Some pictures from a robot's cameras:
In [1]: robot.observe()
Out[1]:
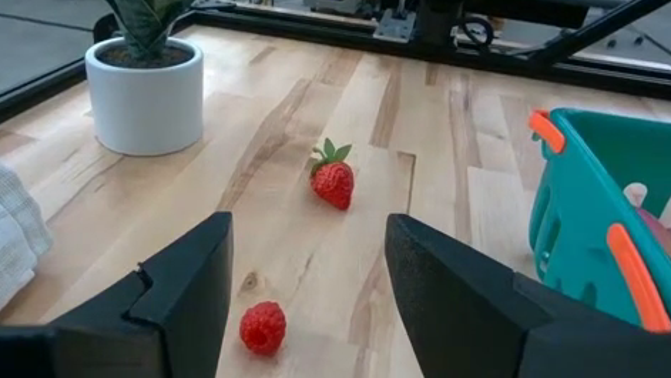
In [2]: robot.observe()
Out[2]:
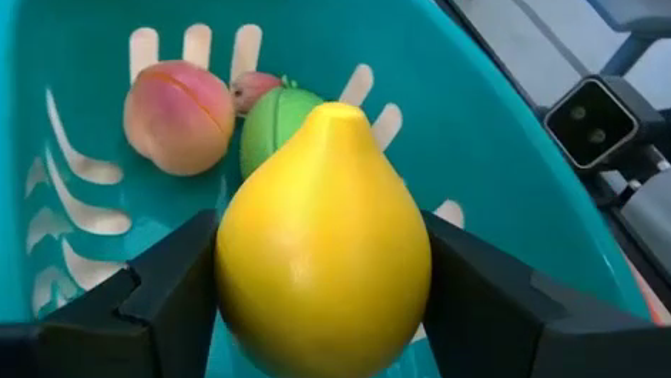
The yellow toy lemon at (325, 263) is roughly 4 cm across.
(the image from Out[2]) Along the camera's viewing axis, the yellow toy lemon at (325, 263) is 8 cm out.
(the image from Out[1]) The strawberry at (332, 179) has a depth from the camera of 38 cm.
